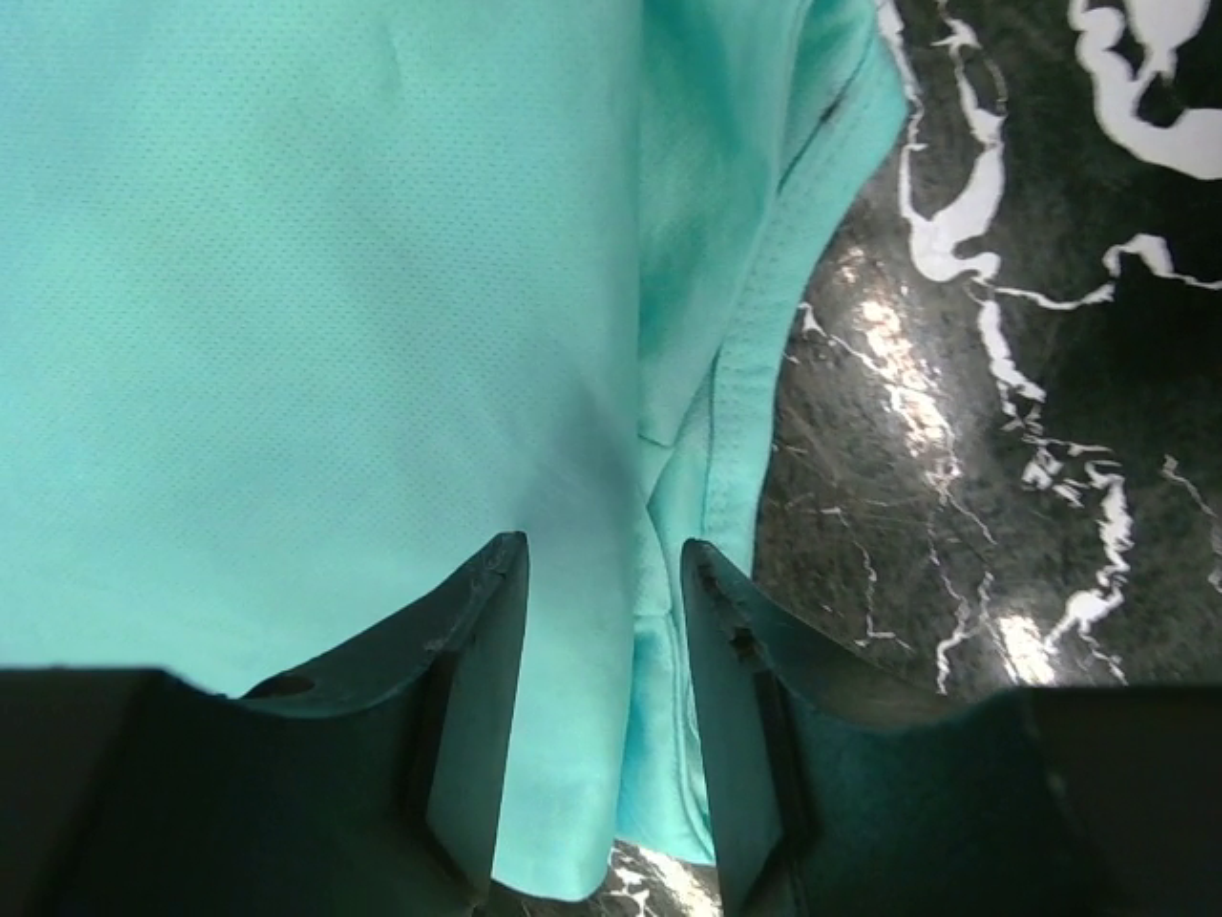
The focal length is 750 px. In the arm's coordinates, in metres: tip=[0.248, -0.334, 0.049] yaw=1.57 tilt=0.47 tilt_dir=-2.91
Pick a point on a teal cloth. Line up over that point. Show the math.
Teal cloth: pixel (346, 287)
Where the gripper would land: (613, 523)
Error right in the image ≈ -0.052 m
Error up in the image ≈ 0.051 m
Image right, in the arm's axes = (cos(yaw), sin(yaw)) = (cos(1.57), sin(1.57)) = (0.001, 1.000)
Image up, in the arm's axes = (-sin(yaw), cos(yaw)) = (-1.000, 0.001)
Move = error right · image right + error up · image up = -0.052 · (0.001, 1.000) + 0.051 · (-1.000, 0.001) = (-0.051, -0.052) m
New position = tip + move = (0.248, -0.334) + (-0.051, -0.052) = (0.197, -0.386) m
Length of the move = √((-0.051)² + (-0.052)²) = 0.073 m
Lined up before the move (within 0.02 m)? 0.073 ≥ 0.02, so no
